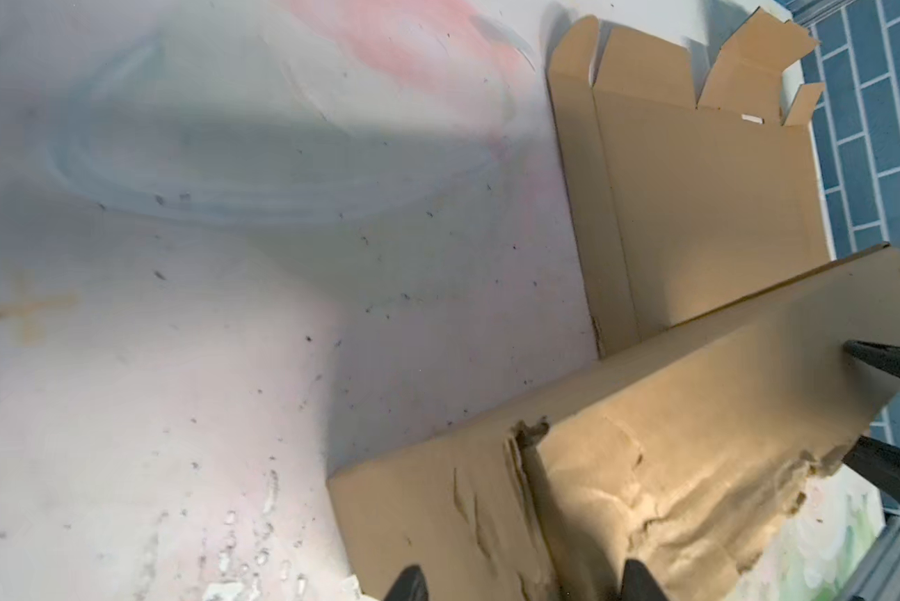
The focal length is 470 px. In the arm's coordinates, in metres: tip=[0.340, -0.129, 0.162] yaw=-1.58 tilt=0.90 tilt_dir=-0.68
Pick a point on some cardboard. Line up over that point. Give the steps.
Cardboard: at (695, 203)
Going straight down, the gripper lands at: (512, 584)
Offset right in the image ≈ 0.335 m
Offset up in the image ≈ 0.213 m
Image right, in the arm's axes = (cos(yaw), sin(yaw)) = (cos(-1.58), sin(-1.58)) = (-0.009, -1.000)
Image up, in the arm's axes = (-sin(yaw), cos(yaw)) = (1.000, -0.009)
Move = offset right × image right + offset up × image up = 0.335 × (-0.009, -1.000) + 0.213 × (1.000, -0.009) = (0.210, -0.337) m
Target = tip + move = (0.340, -0.129) + (0.210, -0.337) = (0.550, -0.466) m
Length of the move = √(0.210² + (-0.337)²) = 0.397 m
Already lined up (within 0.02 m)? 0.397 ≥ 0.02, so no
